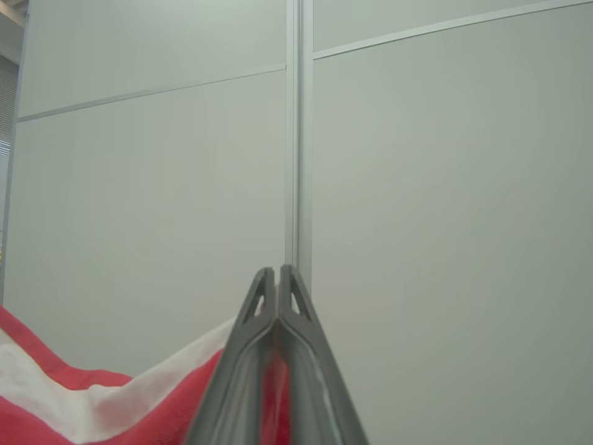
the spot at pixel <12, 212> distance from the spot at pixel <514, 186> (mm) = 1415
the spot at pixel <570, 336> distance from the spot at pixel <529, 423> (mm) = 174
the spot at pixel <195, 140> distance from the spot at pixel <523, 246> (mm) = 784
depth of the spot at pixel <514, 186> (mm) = 615
